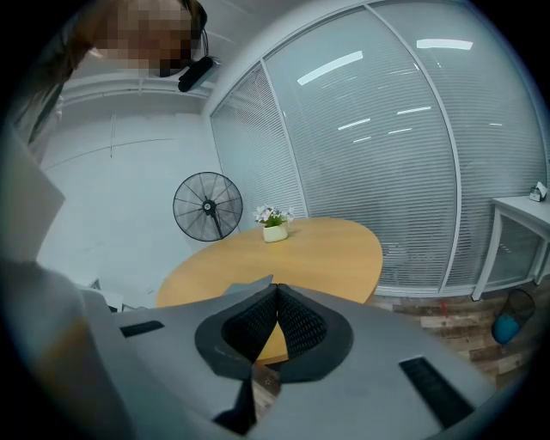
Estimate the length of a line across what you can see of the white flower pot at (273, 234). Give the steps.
Real size: about 11.6 cm
Edges: (264, 235), (287, 231)
Apparent size = sqrt((287 - 264)^2 + (235 - 231)^2) = 23 px
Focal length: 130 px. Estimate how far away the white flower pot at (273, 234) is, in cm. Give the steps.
Depth = focal length * real size / apparent size = 130 * 11.6 / 23 = 65.6 cm
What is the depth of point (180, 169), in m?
1.336
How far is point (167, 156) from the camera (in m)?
1.220
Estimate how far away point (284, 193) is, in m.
1.123
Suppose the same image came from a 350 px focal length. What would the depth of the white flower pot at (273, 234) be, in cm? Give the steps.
Depth = focal length * real size / apparent size = 350 * 11.6 / 23 = 176.5 cm
